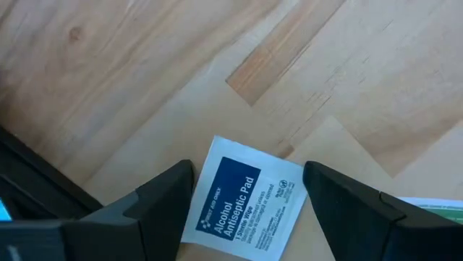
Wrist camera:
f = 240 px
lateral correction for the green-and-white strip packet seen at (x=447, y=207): Right.
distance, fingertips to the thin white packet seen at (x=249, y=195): 0.011 m.
